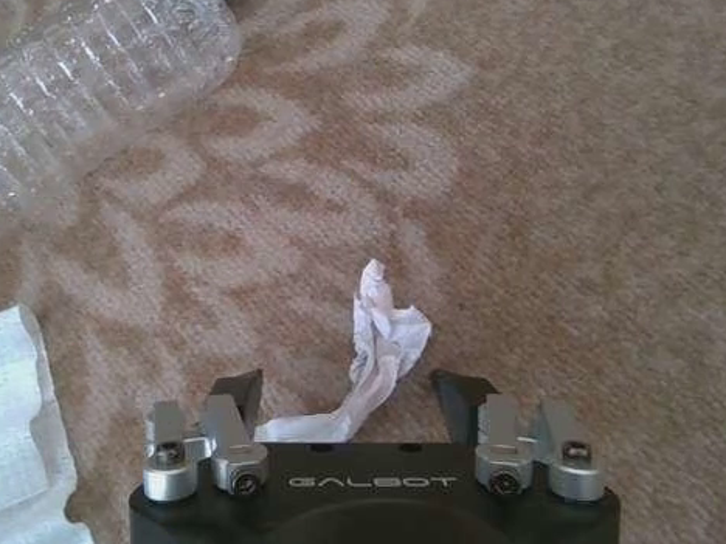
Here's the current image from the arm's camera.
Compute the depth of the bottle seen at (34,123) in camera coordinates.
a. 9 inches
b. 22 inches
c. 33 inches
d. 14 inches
a. 9 inches
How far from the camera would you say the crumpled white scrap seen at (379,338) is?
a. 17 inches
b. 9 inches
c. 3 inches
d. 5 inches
b. 9 inches
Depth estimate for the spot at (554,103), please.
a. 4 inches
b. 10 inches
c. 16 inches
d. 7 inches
b. 10 inches
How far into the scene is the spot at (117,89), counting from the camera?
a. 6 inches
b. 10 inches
b. 10 inches
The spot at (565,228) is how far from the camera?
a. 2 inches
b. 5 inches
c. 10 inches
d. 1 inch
c. 10 inches
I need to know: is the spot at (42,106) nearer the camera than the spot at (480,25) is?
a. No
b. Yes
b. Yes
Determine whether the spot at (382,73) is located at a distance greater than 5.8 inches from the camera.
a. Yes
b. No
a. Yes
